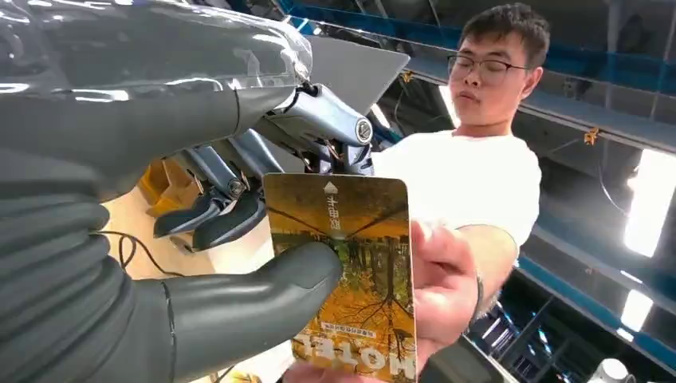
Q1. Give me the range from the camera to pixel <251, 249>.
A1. 77.2 centimeters

